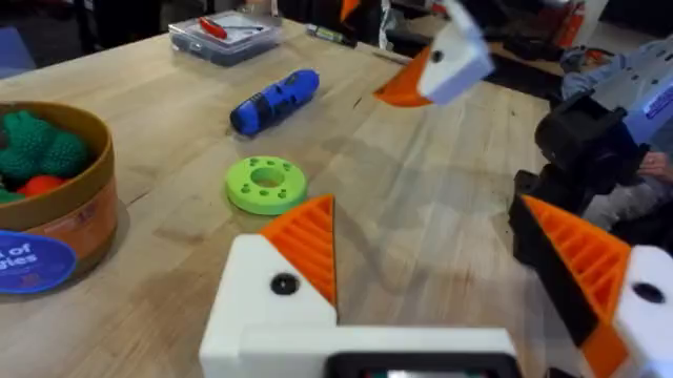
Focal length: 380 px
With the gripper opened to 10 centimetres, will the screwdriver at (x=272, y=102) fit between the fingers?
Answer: yep
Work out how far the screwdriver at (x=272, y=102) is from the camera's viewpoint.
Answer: 54.2 centimetres from the camera.
